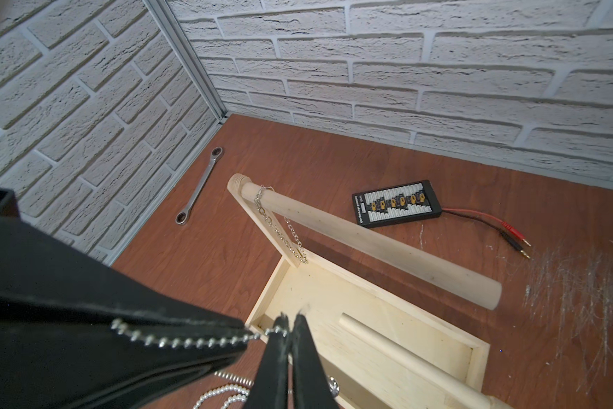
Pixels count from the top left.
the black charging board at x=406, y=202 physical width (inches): 2.7
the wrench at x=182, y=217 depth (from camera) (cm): 58.1
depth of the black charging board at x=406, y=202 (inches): 17.1
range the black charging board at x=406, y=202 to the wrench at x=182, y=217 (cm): 50.0
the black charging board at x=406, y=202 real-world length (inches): 5.6
